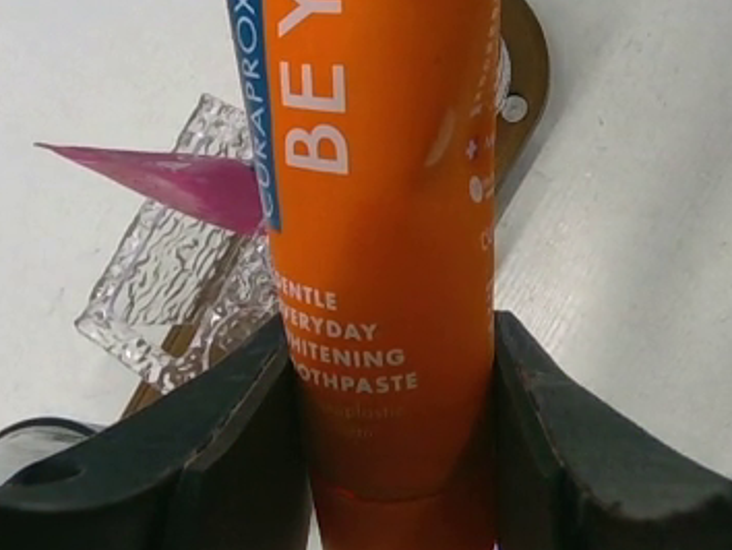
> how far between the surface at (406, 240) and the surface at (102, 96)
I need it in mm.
388 millimeters or so.
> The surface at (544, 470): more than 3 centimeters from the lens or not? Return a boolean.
True
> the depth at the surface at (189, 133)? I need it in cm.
Approximately 29.9 centimeters.
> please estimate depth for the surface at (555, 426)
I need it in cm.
The camera is 8.9 centimeters from the surface at (555, 426).
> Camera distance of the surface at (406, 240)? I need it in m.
Around 0.097 meters.
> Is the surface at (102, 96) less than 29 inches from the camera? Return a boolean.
True
